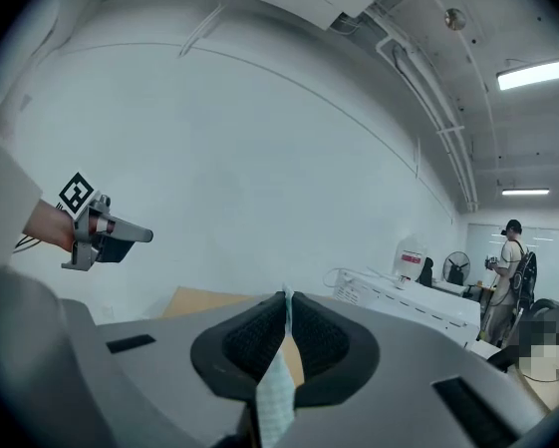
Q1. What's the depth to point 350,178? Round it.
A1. 1.05 m

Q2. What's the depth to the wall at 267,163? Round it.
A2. 0.83 m

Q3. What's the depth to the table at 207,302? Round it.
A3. 0.56 m

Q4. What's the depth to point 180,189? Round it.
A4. 0.69 m

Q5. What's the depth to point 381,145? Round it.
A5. 1.17 m

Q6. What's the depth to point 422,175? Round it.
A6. 1.53 m

